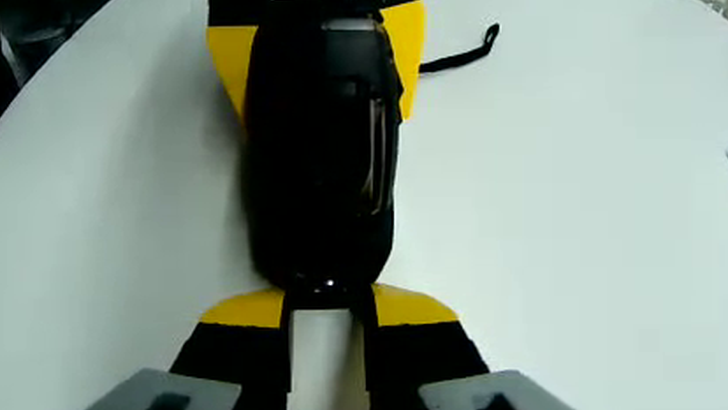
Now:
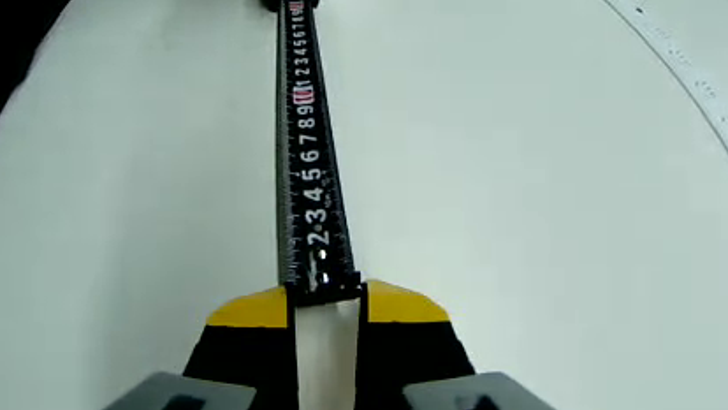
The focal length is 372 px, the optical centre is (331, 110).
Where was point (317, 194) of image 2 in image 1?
out of view
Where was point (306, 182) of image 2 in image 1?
out of view
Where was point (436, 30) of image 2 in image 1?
[591, 350]
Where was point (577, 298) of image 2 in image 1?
out of view
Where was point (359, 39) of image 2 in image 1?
hidden
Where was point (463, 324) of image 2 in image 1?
out of view
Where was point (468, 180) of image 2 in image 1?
out of view
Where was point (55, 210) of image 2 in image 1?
out of view
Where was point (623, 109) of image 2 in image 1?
out of view
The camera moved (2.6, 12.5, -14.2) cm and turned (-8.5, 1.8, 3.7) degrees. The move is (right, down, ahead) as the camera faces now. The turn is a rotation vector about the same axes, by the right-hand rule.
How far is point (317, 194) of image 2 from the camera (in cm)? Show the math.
Same point in image 1: out of view, so can't triangulate
Depth by eye ≈ 14.7 cm
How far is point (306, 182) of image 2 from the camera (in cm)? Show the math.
Same point in image 1: out of view, so can't triangulate
Depth by eye ≈ 15.2 cm
